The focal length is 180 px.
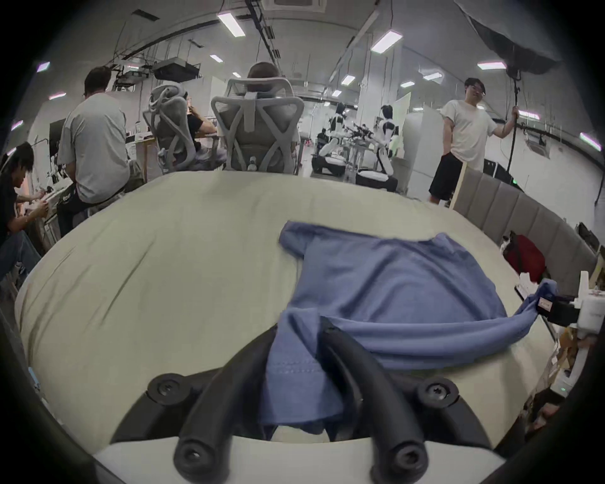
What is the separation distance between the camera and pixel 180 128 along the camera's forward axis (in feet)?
3.076

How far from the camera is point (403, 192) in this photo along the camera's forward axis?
9.419 feet

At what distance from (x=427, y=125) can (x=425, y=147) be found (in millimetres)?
398

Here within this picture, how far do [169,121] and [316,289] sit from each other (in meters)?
1.485

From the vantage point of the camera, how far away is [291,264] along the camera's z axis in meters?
0.330

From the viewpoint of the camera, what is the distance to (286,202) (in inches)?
23.43

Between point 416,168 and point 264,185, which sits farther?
point 416,168

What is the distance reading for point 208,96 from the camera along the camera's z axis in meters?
3.944

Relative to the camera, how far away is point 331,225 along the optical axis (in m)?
0.486

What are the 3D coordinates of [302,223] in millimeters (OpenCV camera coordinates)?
(0, -42, 395)

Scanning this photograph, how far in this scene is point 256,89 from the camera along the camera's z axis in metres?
0.646

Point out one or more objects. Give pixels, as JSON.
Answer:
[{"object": "standing person", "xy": [464, 138]}]

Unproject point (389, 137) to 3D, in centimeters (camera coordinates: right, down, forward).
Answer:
(133.1, -162.6, 225.9)

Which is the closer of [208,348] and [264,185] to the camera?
[208,348]

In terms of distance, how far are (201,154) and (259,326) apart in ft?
5.164

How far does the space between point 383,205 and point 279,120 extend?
68.6 centimetres

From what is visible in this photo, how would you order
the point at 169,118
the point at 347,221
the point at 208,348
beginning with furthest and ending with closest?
the point at 169,118 > the point at 347,221 > the point at 208,348

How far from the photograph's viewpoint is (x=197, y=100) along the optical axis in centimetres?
394.4
